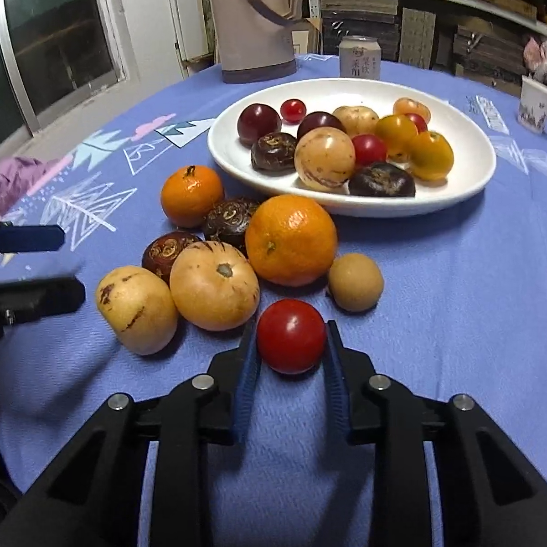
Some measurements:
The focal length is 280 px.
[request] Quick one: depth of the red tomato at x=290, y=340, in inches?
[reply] 4.0 inches.
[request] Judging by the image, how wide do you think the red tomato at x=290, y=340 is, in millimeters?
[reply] 27 millimeters.
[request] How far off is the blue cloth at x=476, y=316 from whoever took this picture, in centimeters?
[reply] 12.9 centimeters.
